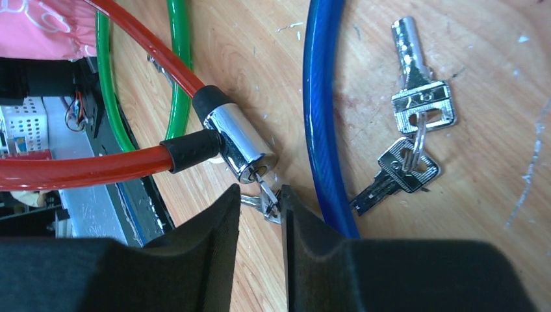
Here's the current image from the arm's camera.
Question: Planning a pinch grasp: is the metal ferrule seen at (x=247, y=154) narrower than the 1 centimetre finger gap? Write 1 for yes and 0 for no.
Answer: 0

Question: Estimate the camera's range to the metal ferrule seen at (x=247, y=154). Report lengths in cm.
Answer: approx. 13.8 centimetres

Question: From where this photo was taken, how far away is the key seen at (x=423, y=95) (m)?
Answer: approx. 0.095 metres

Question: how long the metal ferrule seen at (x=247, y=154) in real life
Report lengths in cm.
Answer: approx. 4.3 centimetres

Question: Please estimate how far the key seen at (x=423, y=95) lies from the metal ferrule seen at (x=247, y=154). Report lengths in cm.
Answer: approx. 8.0 centimetres

